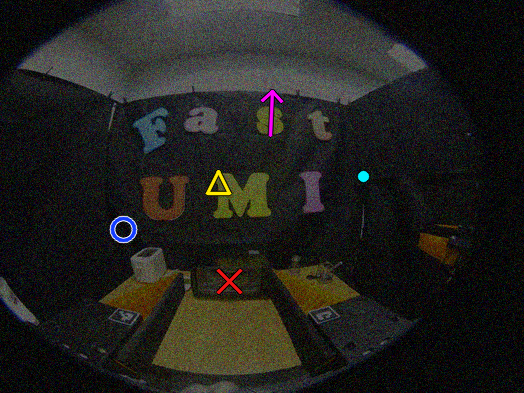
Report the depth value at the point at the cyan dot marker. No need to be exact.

1.10 metres

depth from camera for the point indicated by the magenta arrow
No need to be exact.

1.08 metres

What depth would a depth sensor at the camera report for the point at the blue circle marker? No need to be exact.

0.79 metres

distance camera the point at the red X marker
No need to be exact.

0.60 metres

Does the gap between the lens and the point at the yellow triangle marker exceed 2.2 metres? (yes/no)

No

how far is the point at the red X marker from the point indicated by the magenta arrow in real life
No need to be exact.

1.36 metres

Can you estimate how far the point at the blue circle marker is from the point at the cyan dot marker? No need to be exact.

1.65 metres

